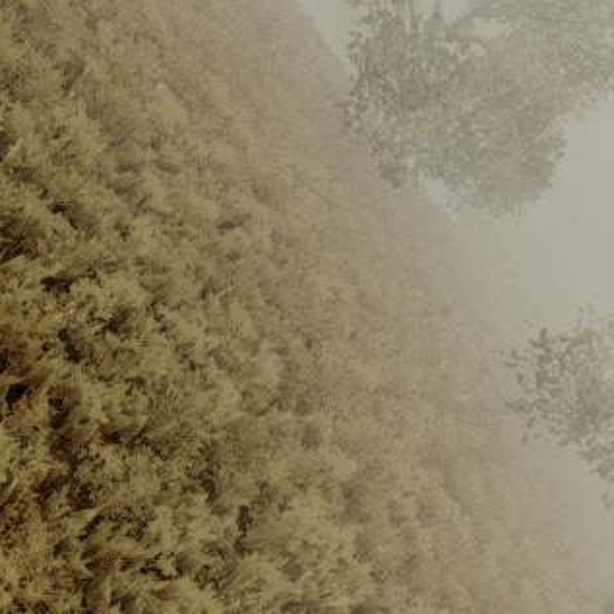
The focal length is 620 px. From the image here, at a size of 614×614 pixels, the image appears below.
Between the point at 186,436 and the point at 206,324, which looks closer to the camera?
the point at 186,436

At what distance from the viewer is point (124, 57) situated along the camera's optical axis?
849 centimetres

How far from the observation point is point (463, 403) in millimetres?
13771

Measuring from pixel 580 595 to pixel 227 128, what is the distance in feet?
39.4

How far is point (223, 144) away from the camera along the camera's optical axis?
988 centimetres

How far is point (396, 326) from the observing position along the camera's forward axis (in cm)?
1215

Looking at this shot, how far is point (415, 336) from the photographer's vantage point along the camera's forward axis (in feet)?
44.6

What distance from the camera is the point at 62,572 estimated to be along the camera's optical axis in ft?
12.4

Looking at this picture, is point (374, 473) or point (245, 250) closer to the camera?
point (374, 473)

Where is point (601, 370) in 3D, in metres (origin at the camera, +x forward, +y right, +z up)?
(12.48, 6.02, -1.32)

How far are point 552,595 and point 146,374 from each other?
960 cm

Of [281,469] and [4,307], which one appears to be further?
[281,469]

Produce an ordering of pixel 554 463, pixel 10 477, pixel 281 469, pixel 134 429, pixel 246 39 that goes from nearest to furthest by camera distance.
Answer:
pixel 10 477 → pixel 134 429 → pixel 281 469 → pixel 246 39 → pixel 554 463

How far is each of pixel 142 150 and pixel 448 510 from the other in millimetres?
6827

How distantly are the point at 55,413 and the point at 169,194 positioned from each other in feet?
12.2

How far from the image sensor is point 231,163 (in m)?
9.61

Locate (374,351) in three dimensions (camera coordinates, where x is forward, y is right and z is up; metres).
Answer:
(10.37, 1.16, -0.76)

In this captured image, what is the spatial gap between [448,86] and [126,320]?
43.8 feet

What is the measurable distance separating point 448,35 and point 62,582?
16.7m

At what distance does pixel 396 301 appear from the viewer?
513 inches

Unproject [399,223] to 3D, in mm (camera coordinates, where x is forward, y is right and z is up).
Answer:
(17484, 2658, 2326)

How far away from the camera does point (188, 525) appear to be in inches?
198

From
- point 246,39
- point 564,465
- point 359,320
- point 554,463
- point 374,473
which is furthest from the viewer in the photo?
point 564,465
